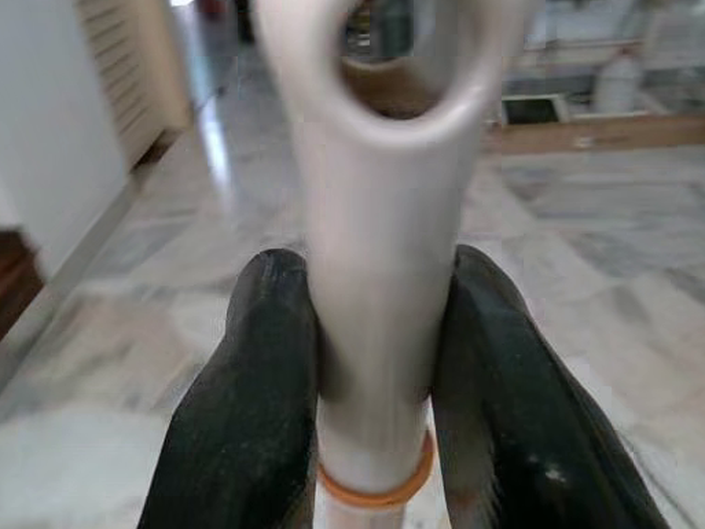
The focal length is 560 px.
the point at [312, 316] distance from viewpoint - 8.1 centimetres
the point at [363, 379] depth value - 8.5 centimetres
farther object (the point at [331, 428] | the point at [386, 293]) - The point at [331, 428]
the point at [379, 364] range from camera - 8.3 centimetres
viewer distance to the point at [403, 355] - 8.3 centimetres
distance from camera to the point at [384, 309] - 7.6 centimetres
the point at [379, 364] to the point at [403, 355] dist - 0.4 centimetres
